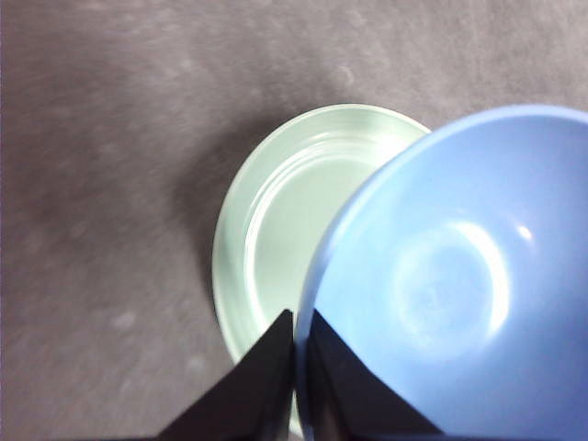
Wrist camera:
The camera sees the plate at (276, 220) at a depth of 25.0cm.
Relative to the camera, the spot at (438, 256) sits at a depth of 16.7cm.
From the lens, the spot at (128, 63) is about 23.8cm away.
A string stretched from the plate at (276, 220) to the spot at (299, 194) would measure 2.4cm.
